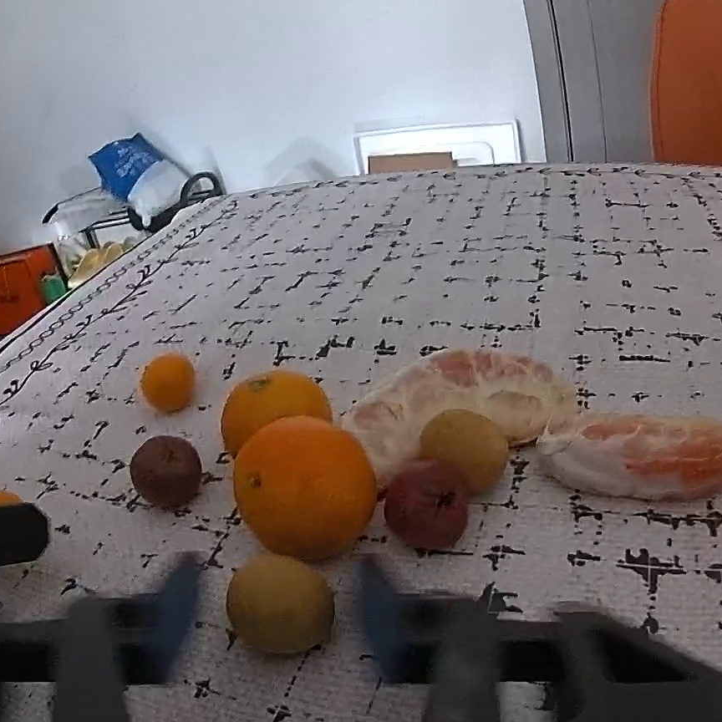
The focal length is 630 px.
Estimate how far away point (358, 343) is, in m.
0.274
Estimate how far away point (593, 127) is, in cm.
136.0
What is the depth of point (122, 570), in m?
0.201
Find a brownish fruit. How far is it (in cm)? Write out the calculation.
Location: (164, 467)
Opposite edges: (129, 472), (201, 472)
Span in pixels = 201 - 129 = 72 px
Actual span: about 2.6 cm
Distance from the camera = focal length * actual span / span in pixels = 630 * 2.6 / 72 = 22.8 cm
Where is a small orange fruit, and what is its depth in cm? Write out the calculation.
Location: (302, 479)
Opposite edges: (292, 416), (318, 559)
Span in pixels = sqrt((318 - 292)^2 + (559 - 416)^2) = 145 px
Actual span: about 4.2 cm
Distance from the camera = focal length * actual span / span in pixels = 630 * 4.2 / 145 = 18.2 cm
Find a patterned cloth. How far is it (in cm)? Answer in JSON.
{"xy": [665, 287], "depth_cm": 25.1}
